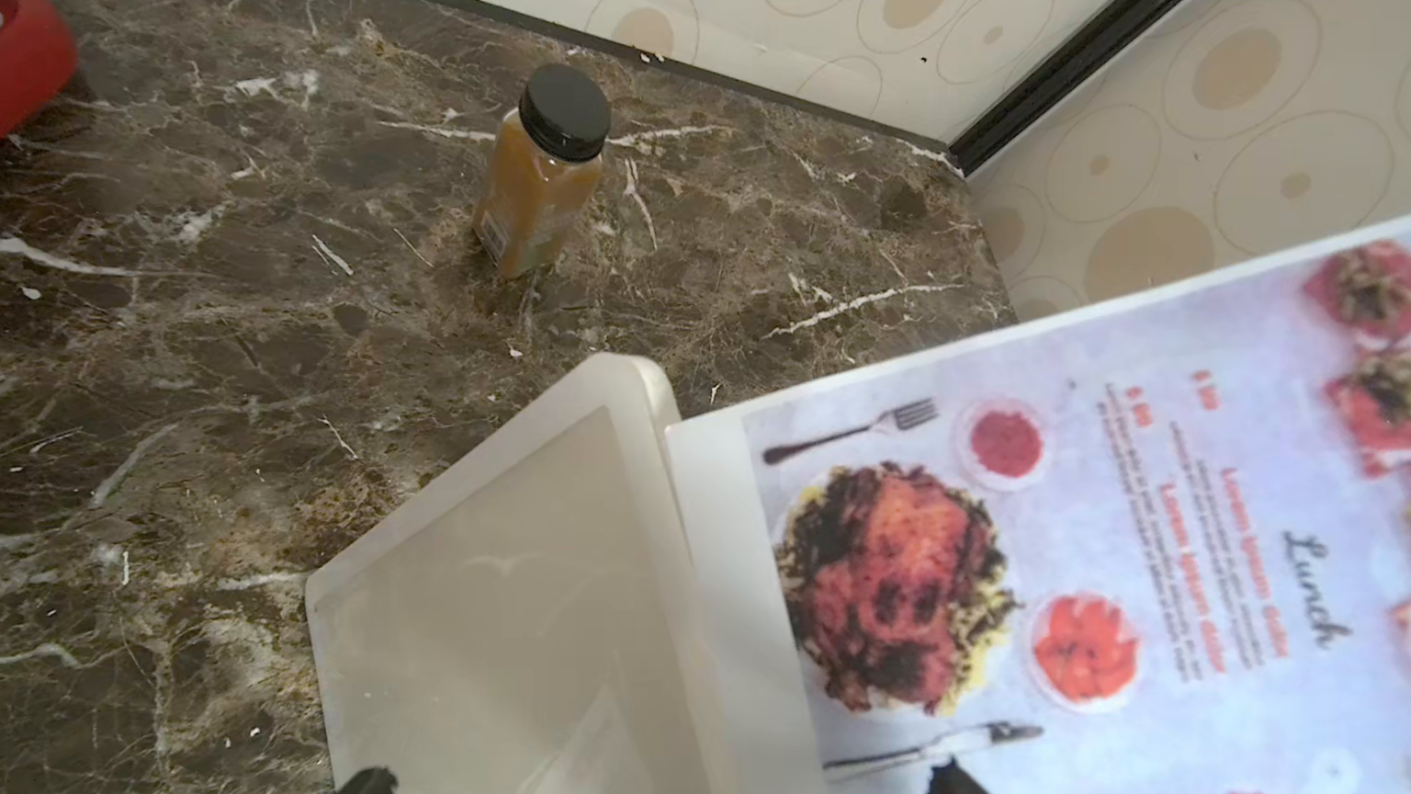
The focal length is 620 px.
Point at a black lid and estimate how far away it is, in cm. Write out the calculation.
Position in the image: (563, 107)
Edge pixels: (523, 96), (608, 130)
Span in the image = sqrt((608 - 523)^2 + (130 - 96)^2) = 92 px
Actual span ≈ 4.1 cm
Distance = focal length * actual span / span in the image = 620 * 4.1 / 92 = 27.6 cm
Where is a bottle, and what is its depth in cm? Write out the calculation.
Position in the image: (545, 169)
Edge pixels: (504, 275), (580, 71)
Span in the image = sqrt((580 - 504)^2 + (275 - 71)^2) = 218 px
Actual span ≈ 11.1 cm
Distance = focal length * actual span / span in the image = 620 * 11.1 / 218 = 31.6 cm
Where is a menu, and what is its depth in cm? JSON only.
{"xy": [1157, 537], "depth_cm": 9.9}
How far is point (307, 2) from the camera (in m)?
0.36
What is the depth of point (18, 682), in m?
0.22
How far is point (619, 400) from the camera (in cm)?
13.2
